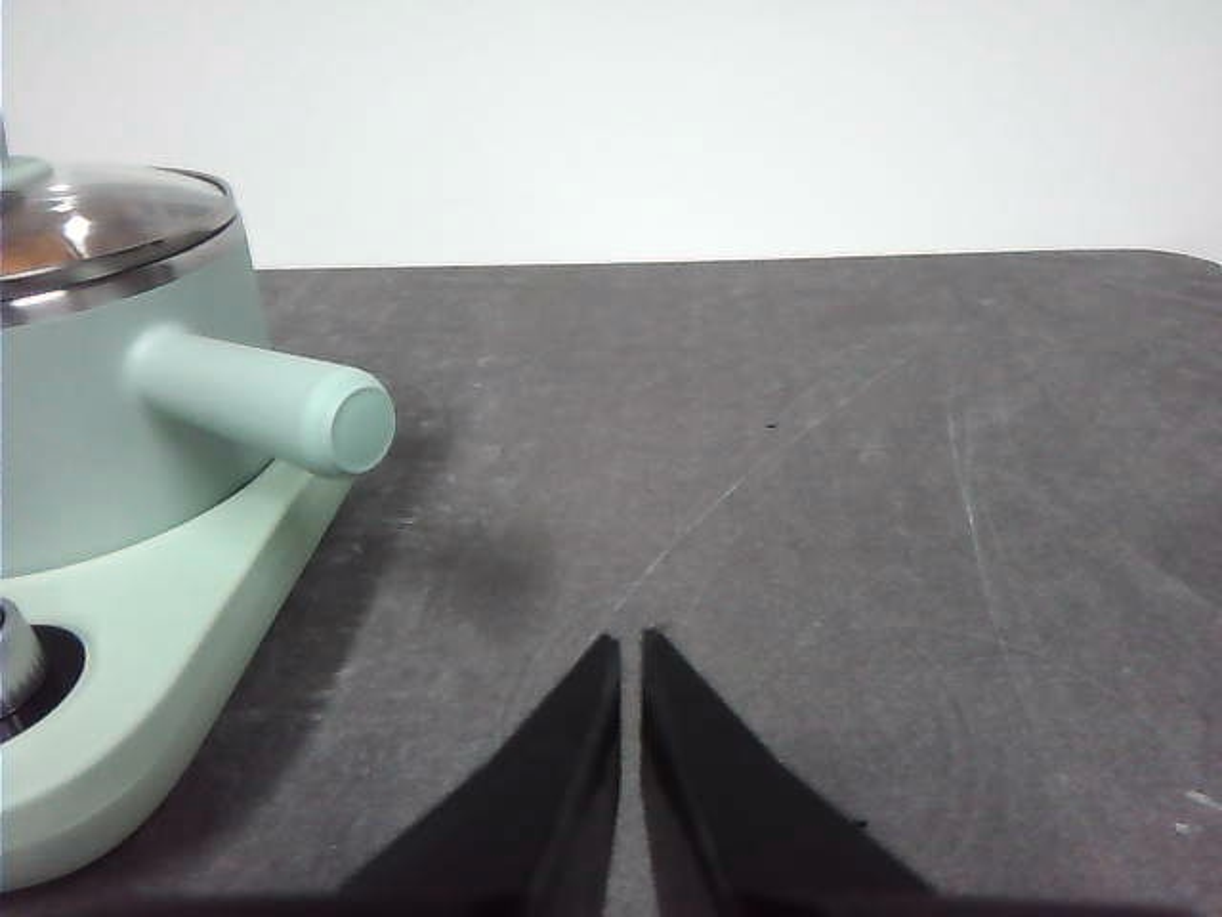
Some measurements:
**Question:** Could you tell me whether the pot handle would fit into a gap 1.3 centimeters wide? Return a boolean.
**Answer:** False

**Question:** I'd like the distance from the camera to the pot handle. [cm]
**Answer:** 23.9

